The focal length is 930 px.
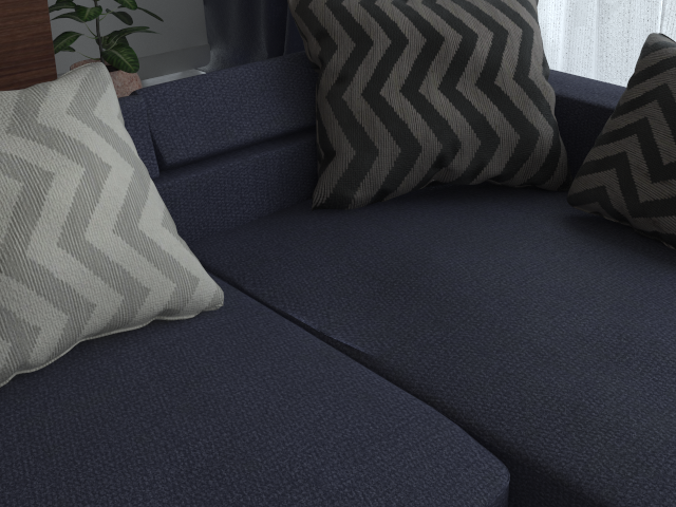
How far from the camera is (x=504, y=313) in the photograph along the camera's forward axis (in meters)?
1.55

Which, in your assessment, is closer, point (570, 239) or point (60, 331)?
point (60, 331)

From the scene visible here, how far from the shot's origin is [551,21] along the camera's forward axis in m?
2.82

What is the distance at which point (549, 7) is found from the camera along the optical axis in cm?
281

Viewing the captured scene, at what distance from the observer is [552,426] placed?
4.35 feet

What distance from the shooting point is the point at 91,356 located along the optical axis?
4.87 feet

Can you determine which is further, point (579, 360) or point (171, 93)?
point (171, 93)

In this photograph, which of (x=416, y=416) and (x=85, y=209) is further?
(x=85, y=209)

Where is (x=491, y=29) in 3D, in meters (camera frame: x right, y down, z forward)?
(0.33, -0.49, 1.98)

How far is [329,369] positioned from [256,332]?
6.3 inches

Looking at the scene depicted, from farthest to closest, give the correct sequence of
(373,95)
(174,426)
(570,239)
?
(373,95), (570,239), (174,426)

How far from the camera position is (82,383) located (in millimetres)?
1418

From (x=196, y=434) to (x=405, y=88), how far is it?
91 centimetres

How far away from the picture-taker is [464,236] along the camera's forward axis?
1.82m

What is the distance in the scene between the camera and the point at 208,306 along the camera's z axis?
63.1 inches

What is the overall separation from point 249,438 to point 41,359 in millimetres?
353

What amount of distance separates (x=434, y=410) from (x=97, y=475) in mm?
475

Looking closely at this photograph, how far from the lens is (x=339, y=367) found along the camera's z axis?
1484mm

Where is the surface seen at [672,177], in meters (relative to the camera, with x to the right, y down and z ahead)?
(0.63, -0.14, 1.73)

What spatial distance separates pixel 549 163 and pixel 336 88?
1.62 feet

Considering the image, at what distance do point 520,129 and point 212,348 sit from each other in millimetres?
847

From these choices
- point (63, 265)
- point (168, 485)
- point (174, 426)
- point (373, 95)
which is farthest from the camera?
point (373, 95)

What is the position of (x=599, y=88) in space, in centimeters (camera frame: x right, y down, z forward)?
(60, -38, 208)
